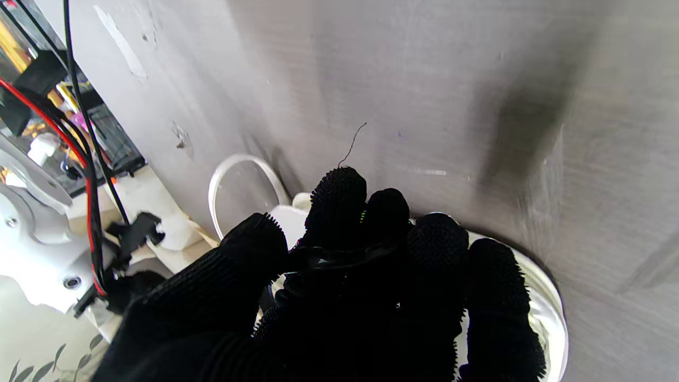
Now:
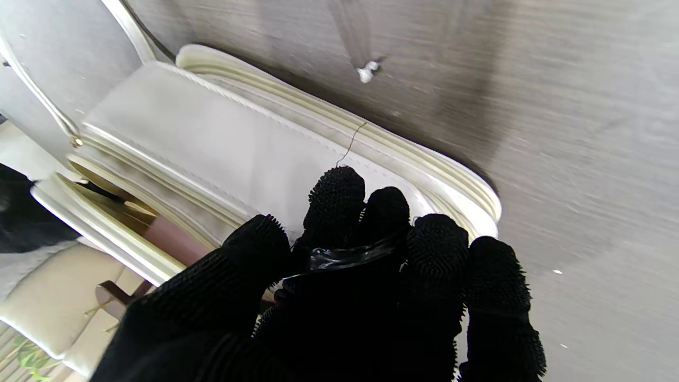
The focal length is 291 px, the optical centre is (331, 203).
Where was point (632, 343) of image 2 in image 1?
out of view
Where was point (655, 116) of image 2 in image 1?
out of view
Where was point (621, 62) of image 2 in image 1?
out of view
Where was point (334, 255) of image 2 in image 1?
moved
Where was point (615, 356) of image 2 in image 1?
out of view
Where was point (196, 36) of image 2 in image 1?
hidden
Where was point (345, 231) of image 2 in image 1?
on the gripper
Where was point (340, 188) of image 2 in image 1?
on the gripper
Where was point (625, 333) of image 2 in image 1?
out of view
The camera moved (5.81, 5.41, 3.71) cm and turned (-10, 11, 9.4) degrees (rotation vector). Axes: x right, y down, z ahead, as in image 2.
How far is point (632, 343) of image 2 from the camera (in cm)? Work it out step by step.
Match in image 1: out of view, so can't triangulate
Depth ≈ 20.9 cm
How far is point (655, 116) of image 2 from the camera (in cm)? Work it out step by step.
Match in image 1: out of view, so can't triangulate
Depth ≈ 9.9 cm
